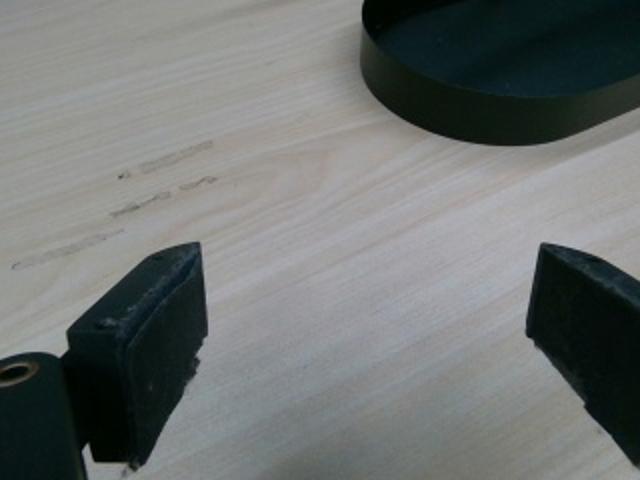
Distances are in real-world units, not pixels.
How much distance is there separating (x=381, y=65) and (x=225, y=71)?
0.10m

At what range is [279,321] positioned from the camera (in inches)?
7.11

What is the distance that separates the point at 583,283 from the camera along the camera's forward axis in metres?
0.08

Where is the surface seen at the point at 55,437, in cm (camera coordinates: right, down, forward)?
(-3.0, 2.3, 5.0)

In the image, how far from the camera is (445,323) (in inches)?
6.93

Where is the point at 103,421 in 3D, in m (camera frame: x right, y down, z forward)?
(-0.033, 0.028, 0.067)

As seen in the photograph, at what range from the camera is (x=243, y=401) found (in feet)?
0.53

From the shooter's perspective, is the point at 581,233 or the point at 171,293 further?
the point at 581,233

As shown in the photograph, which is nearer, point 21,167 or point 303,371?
point 303,371

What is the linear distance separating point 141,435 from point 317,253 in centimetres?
13.5

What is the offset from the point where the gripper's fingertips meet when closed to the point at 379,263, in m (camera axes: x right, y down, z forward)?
(0.014, 0.003, 0.081)

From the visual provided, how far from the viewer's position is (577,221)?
0.658ft

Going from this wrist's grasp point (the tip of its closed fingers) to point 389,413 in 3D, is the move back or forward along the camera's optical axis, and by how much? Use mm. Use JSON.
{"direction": "forward", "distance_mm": 44}

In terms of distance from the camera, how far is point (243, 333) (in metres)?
0.18

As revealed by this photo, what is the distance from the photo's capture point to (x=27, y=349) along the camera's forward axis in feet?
0.58

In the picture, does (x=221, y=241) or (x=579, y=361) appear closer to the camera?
(x=579, y=361)

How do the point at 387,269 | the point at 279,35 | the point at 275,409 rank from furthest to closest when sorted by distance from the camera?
the point at 279,35, the point at 387,269, the point at 275,409

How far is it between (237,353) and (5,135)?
0.20 metres

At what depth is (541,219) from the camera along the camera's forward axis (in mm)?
203

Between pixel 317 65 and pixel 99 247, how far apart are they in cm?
17.1

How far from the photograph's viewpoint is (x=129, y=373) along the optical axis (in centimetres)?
6.5

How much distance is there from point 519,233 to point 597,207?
44 mm

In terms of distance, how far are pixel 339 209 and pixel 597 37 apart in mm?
219

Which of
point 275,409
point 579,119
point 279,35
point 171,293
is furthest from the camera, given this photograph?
point 279,35

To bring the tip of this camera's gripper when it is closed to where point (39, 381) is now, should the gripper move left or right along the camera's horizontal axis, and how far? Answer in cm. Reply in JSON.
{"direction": "left", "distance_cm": 5.1}

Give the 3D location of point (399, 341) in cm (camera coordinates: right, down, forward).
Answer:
(3.2, 4.0, 17.3)

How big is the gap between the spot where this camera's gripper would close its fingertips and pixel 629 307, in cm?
5.8
